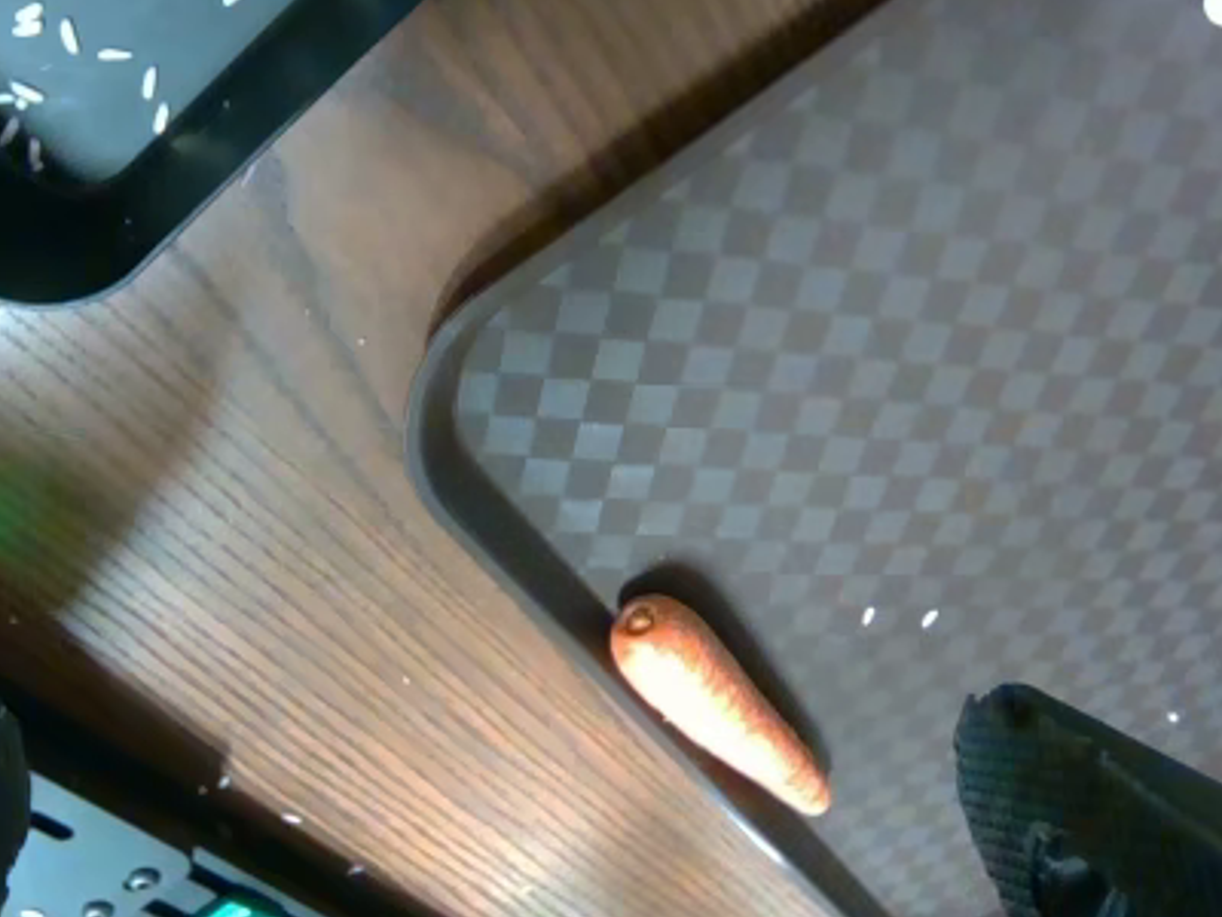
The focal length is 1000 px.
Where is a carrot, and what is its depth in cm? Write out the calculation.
Location: (676, 664)
Edges: (691, 736), (751, 685)
Apparent span = sqrt((751 - 691)^2 + (736 - 685)^2) = 79 px
True span: about 2.4 cm
Depth = focal length * true span / apparent span = 1000 * 2.4 / 79 = 30.4 cm
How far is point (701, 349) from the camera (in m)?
0.263
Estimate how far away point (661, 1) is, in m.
0.216
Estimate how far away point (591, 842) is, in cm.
36.4
